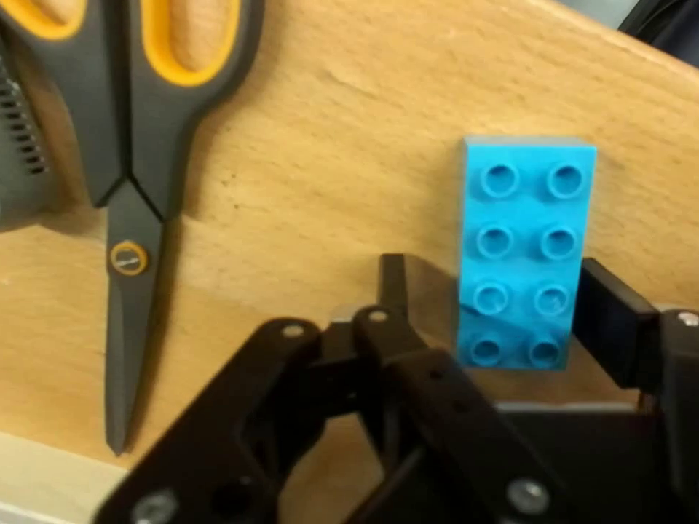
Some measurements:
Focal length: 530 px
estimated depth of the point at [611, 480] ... 0.076 m
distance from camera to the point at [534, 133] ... 0.150 m
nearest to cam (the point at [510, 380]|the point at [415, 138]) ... The point at [415, 138]
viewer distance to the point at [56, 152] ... 0.171 m
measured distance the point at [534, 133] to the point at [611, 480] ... 0.102 m
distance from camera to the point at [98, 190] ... 0.161 m
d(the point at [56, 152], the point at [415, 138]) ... 0.109 m
